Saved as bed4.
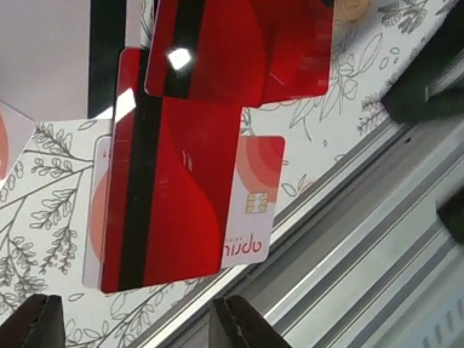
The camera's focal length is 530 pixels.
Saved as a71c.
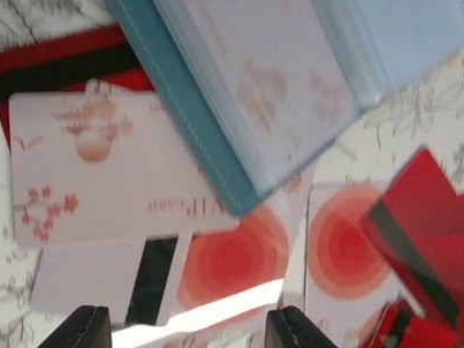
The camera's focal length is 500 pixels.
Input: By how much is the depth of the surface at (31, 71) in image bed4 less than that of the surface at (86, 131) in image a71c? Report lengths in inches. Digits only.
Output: 1.1
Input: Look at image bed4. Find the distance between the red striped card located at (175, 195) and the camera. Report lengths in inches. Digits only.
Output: 7.5
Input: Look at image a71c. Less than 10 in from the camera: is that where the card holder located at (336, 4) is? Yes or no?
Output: yes
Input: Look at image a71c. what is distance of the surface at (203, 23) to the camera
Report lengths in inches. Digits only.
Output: 6.8
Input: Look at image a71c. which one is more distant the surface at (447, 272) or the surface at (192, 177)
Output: surface at (447, 272)
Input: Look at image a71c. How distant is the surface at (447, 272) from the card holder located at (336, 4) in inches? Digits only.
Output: 5.9
